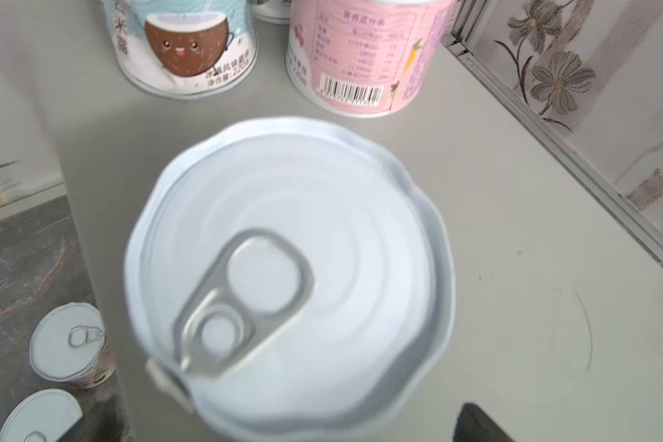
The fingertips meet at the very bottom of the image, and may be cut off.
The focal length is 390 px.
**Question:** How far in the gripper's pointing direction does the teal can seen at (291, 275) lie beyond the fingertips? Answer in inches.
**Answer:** 0.4 inches

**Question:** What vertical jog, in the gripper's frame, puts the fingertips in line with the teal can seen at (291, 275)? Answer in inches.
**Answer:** up by 1.3 inches

